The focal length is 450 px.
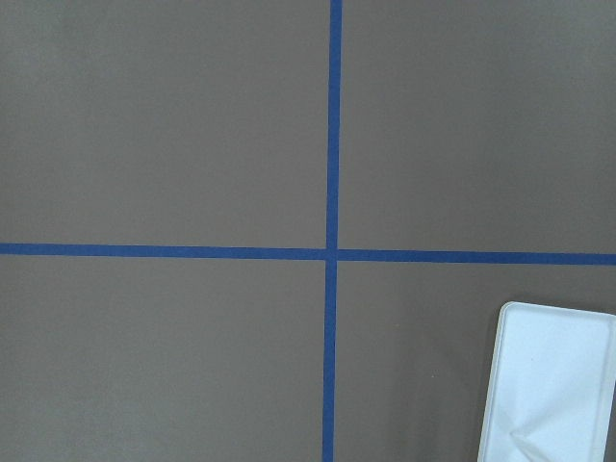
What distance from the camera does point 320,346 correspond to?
394 mm

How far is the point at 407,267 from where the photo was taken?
391mm

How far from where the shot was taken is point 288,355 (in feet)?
1.295

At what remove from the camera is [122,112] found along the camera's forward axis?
0.389m

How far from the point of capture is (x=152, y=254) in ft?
1.289

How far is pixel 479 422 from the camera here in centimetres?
39.5

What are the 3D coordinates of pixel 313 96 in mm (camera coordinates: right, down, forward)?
(4, -118, 387)

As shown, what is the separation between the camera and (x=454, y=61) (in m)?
0.384

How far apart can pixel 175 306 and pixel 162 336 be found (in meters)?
0.029

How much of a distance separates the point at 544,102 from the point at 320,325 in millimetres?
274

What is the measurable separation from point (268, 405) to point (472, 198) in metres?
0.255

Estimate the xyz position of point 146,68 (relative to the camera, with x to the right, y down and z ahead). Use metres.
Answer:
(-0.140, -0.143, 0.388)

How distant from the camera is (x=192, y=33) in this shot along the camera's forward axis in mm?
386

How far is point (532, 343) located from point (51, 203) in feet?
1.438

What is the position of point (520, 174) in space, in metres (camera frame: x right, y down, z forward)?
(0.183, -0.051, 0.387)

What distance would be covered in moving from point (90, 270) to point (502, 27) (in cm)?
41.5

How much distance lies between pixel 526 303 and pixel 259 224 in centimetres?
24.1

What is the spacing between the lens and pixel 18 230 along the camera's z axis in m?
0.394
